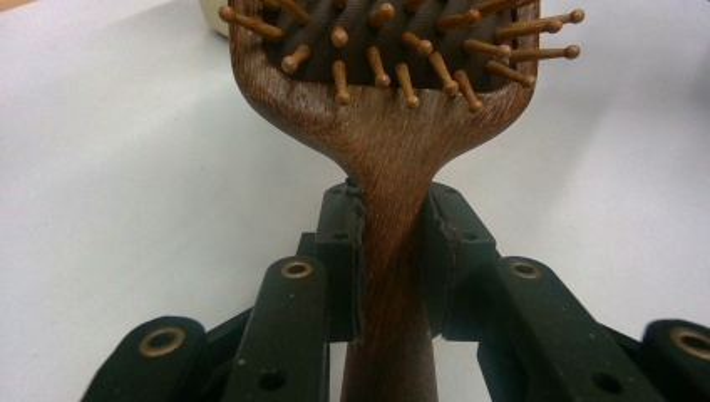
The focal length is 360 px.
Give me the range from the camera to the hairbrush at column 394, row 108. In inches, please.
3.5 in
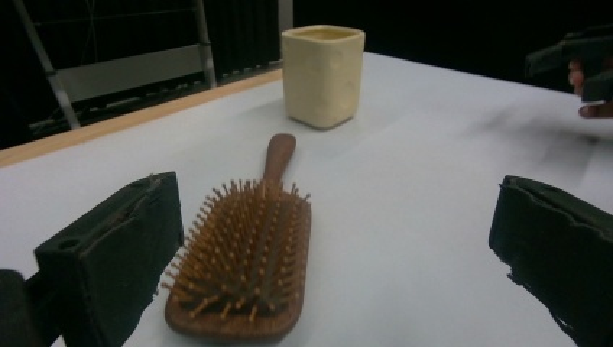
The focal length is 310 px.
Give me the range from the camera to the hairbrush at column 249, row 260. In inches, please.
7.5 in
